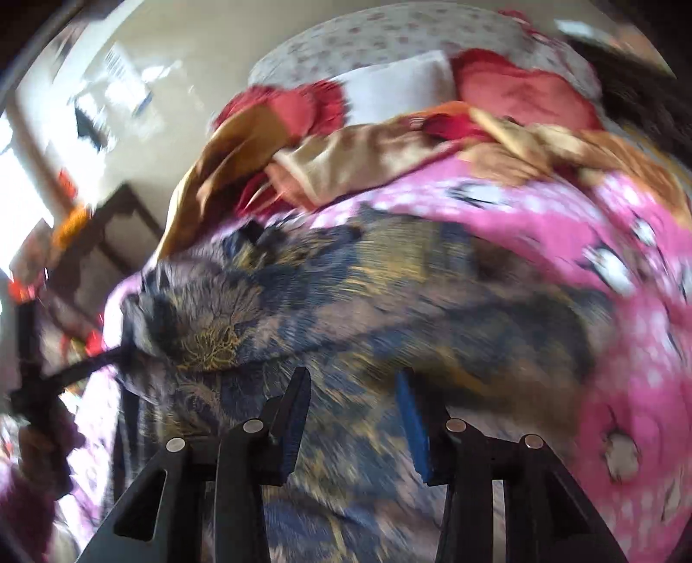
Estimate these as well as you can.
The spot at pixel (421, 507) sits 10.1 centimetres from the camera.
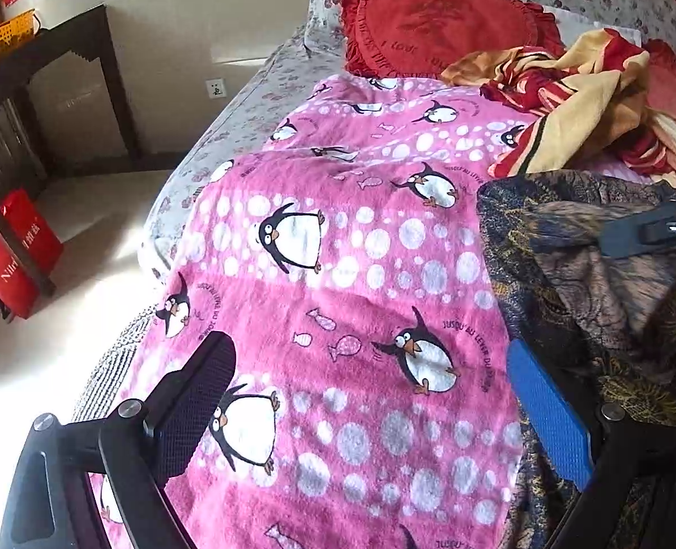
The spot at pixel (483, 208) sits 21.5 centimetres from the camera.
